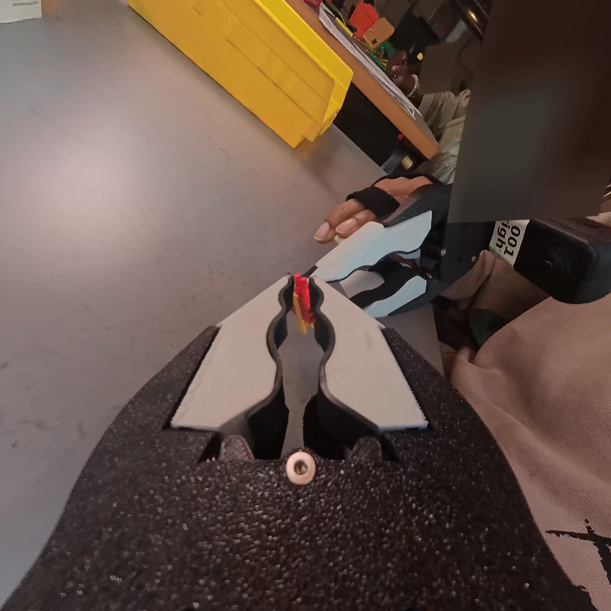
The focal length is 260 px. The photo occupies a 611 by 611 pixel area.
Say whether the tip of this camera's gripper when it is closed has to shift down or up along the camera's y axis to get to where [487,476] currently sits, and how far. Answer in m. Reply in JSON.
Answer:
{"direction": "down", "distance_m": 0.051}

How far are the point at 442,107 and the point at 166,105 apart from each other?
1562 mm

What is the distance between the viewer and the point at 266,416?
6.9cm

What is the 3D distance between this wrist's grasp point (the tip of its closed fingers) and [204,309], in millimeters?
76

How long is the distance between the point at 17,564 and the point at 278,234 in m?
0.254

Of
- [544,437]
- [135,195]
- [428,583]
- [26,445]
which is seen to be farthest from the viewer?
[544,437]

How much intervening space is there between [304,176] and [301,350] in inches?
10.98

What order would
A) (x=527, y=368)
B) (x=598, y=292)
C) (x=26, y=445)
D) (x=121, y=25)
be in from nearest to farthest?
(x=26, y=445) < (x=598, y=292) < (x=527, y=368) < (x=121, y=25)

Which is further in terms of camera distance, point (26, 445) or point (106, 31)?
point (106, 31)

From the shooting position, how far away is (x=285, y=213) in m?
0.295

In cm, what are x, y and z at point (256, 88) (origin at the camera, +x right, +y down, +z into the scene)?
(-6.9, -30.1, 35.6)

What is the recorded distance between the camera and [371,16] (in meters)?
2.349

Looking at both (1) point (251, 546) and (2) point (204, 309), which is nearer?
(1) point (251, 546)

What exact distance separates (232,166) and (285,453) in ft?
0.929

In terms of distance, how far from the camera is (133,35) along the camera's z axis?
0.305 metres

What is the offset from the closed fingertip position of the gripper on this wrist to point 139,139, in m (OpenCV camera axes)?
(-0.145, -0.130, 0.070)

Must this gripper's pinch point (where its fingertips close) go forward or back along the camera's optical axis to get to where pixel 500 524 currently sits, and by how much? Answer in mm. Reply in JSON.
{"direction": "back", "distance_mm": 105}

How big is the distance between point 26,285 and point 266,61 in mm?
375

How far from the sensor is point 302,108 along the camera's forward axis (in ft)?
1.167

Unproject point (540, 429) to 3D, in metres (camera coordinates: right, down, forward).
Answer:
(0.201, 0.106, 0.219)

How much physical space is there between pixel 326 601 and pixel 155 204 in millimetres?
234

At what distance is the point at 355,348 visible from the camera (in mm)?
87

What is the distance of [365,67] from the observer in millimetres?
530

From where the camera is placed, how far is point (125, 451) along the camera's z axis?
5.8 cm

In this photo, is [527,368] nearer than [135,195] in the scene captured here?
No

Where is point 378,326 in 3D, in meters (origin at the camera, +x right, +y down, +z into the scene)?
(0.028, 0.008, 0.098)

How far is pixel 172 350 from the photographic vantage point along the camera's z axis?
0.152m
